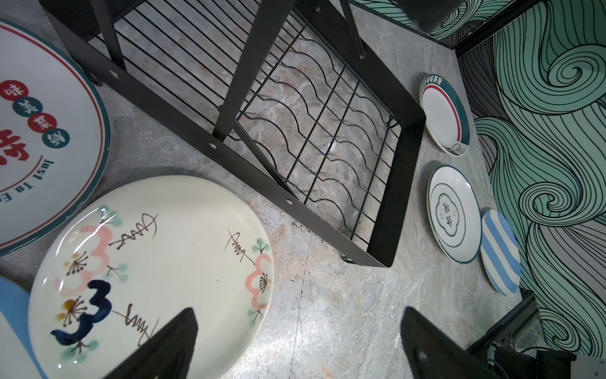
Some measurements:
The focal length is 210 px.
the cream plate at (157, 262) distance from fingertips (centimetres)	18.9
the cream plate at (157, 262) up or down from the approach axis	down
